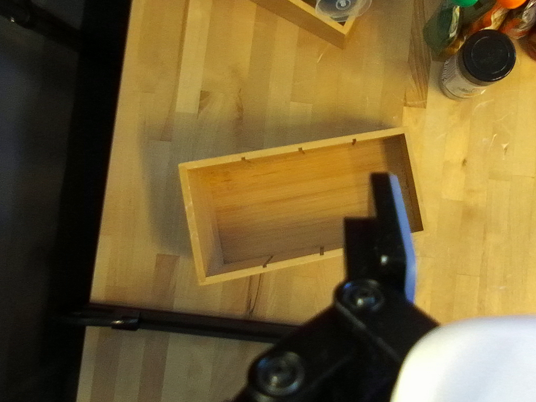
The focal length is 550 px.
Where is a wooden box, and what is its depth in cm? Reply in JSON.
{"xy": [271, 198], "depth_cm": 67.0}
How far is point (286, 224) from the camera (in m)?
0.67
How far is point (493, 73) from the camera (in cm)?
56.2
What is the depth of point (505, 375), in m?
0.07
